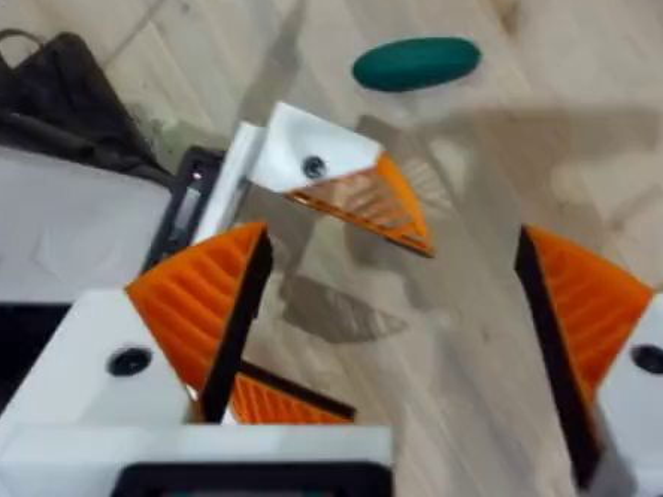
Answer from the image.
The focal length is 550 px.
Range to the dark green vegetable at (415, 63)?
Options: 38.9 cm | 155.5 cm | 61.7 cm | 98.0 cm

38.9 cm

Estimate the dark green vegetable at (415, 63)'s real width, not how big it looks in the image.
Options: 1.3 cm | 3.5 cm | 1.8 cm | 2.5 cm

3.5 cm

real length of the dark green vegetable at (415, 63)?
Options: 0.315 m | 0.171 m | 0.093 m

0.093 m

